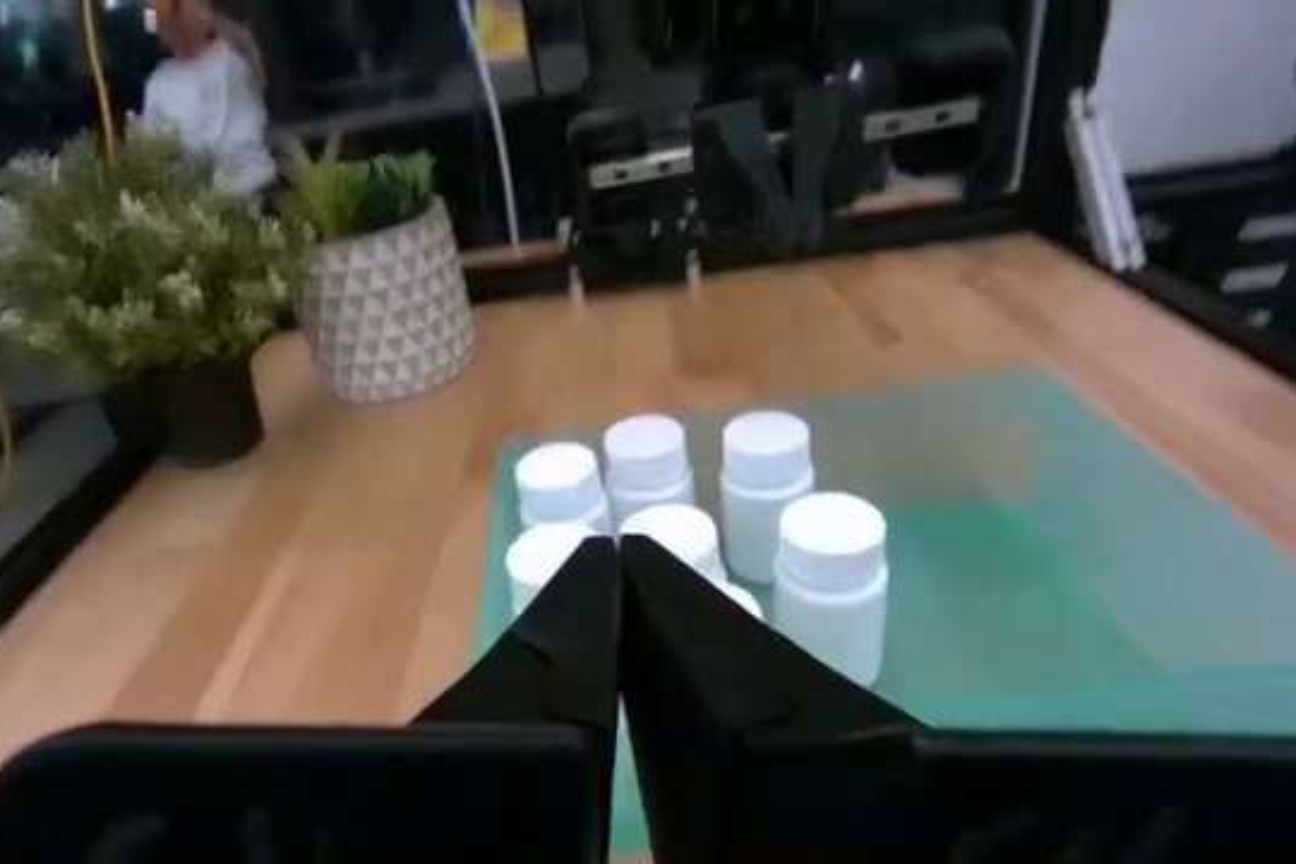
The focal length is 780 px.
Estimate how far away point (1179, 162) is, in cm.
69.8
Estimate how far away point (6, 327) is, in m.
0.45
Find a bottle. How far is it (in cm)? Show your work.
Position in the image: (831, 562)
Endpoints: (776, 589), (886, 589)
Apparent size = 886 - 776 = 110 px
True size ≈ 3.7 cm
Distance = focal length · true size / apparent size = 780 · 3.7 / 110 = 26.2 cm
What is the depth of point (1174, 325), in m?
0.51
